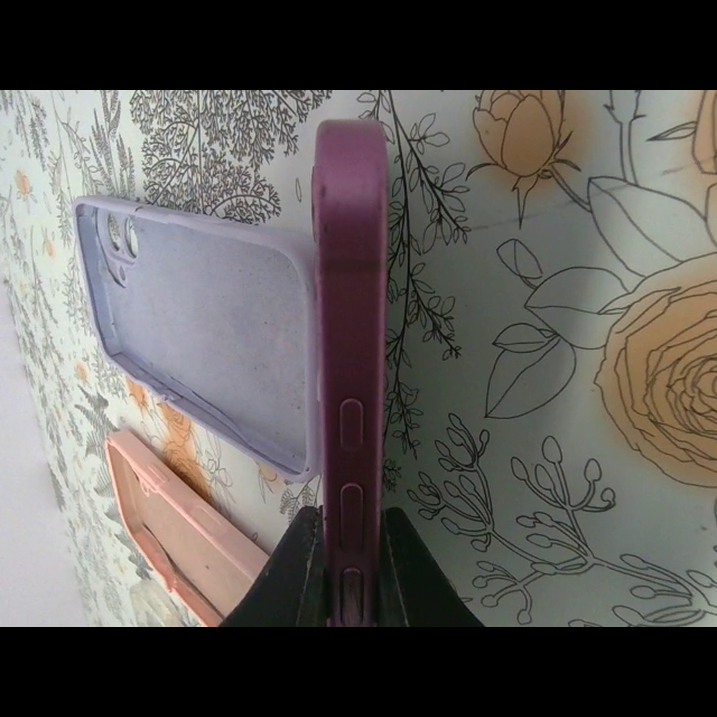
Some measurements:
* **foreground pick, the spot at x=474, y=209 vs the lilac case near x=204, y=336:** the spot at x=474, y=209
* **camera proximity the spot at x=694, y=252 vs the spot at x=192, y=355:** the spot at x=694, y=252
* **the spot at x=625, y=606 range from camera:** 0.101 metres
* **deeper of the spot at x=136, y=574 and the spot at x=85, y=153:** the spot at x=136, y=574
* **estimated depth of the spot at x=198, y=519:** 0.209 metres
